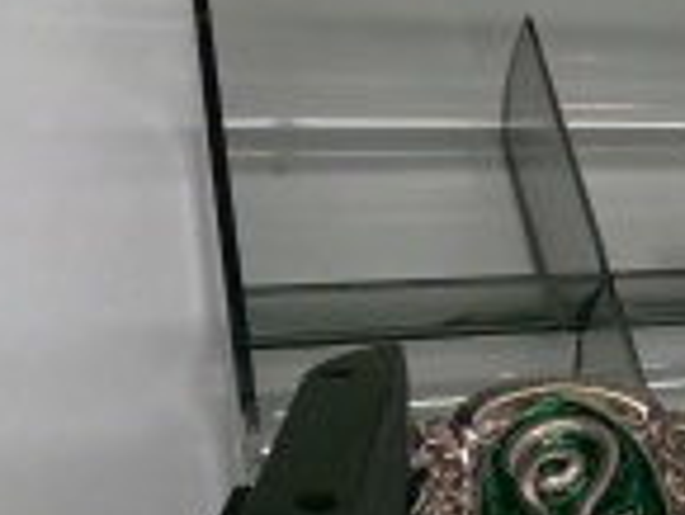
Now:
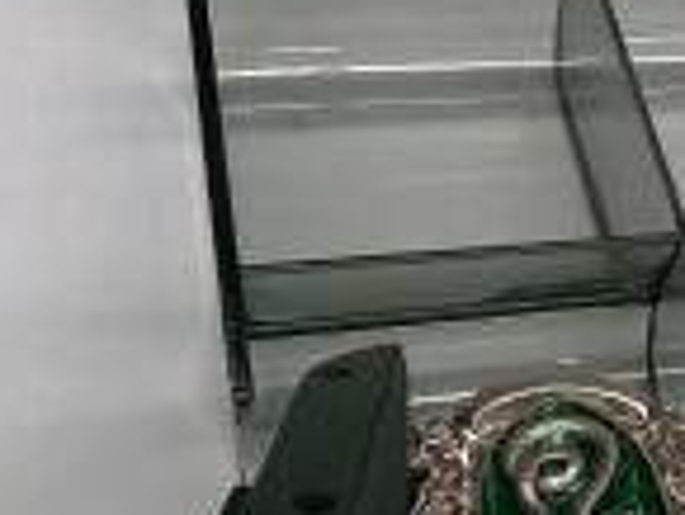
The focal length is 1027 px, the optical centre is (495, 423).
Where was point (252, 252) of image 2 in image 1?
[248, 275]
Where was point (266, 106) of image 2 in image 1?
[250, 152]
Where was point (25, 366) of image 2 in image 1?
[38, 368]
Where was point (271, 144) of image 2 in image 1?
[255, 184]
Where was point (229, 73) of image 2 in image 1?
[228, 121]
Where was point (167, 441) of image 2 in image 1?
[162, 437]
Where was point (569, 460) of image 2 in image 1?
moved
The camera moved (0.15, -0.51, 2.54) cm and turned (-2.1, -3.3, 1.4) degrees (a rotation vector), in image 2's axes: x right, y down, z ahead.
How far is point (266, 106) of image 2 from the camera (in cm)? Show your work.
Match in image 1: (250, 152)
Lens distortion: small
With the camera's turn undone = (250, 152) rotated by (2.1, 3.3, -1.4) degrees = (303, 120)
Disparity in x = 303 - 266 = 37 px
Pixels from centre = 303 - 495 = -192 px
Depth = (focal length * move right - pixels from centre * move ahead) / disparity = (1027 * 0.15 - (-192) * 2.54) / 37 = (154.05 - (-487.68)) / 37 = 641.73 / 37 = 17.3 cm
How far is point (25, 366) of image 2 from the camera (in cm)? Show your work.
Match in image 1: (38, 368)
Lens distortion: small
With the camera's turn undone = (38, 368) rotated by (2.1, 3.3, -1.4) degrees = (105, 342)
Disparity in x = 105 - 25 = 80 px
Pixels from centre = 105 - 495 = -390 px
Depth = (focal length * move right - pixels from centre * move ahead) / disparity = (1027 * 0.15 - (-390) * 2.54) / 80 = (154.05 - (-990.6)) / 80 = 1144.65 / 80 = 14.3 cm
